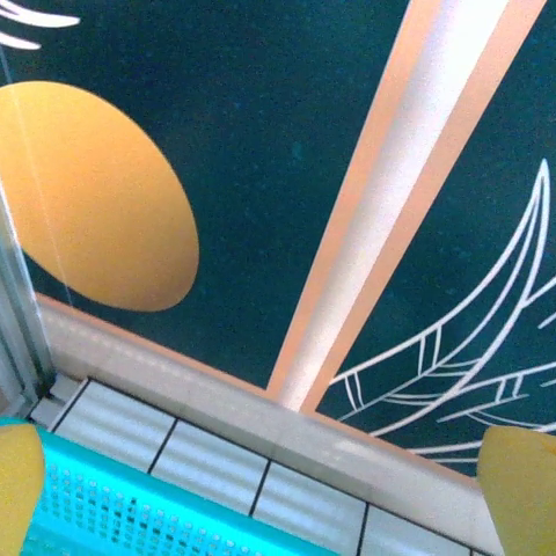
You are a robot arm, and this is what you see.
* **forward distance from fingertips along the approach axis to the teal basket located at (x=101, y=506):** 15.7 centimeters
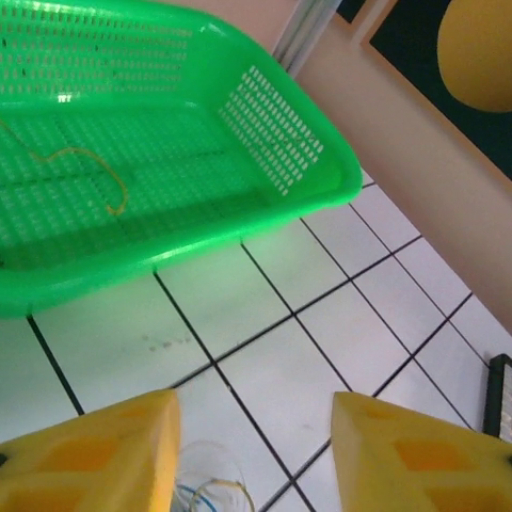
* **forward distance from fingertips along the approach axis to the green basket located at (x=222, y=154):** 40.6 centimeters
